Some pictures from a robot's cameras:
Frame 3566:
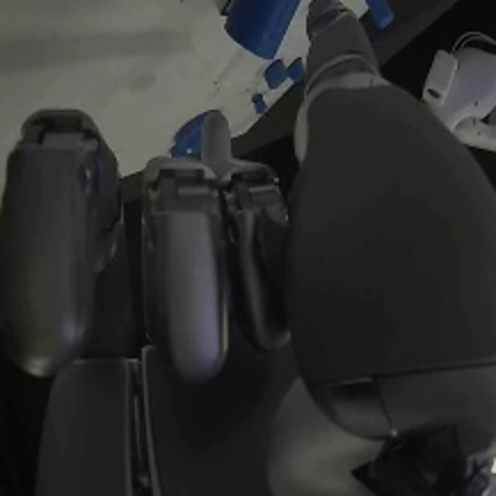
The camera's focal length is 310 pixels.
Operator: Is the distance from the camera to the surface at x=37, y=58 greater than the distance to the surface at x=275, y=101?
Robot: no
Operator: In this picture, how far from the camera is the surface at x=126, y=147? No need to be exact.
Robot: 0.28 m
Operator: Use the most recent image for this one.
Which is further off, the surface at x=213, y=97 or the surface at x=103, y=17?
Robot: the surface at x=213, y=97
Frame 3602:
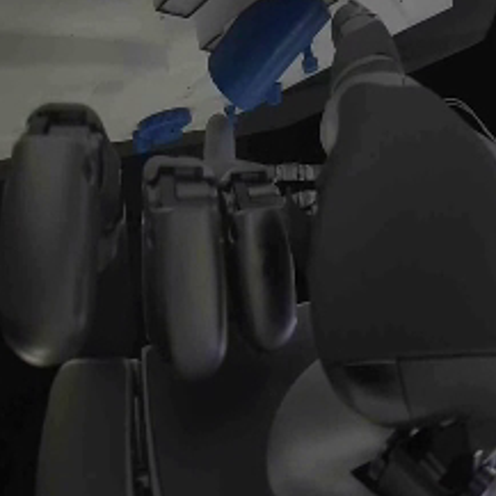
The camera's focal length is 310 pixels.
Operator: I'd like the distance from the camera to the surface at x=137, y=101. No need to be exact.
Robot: 0.25 m
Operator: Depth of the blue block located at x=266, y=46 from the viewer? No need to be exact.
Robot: 0.12 m
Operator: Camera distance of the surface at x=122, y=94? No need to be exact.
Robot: 0.22 m
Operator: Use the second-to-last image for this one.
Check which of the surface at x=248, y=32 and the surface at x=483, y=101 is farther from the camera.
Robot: the surface at x=483, y=101
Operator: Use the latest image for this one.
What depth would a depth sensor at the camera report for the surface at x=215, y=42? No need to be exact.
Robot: 0.14 m
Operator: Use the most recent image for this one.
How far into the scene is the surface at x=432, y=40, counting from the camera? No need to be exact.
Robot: 0.34 m
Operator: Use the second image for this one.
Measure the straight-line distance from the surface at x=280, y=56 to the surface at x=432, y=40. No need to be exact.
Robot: 0.37 m
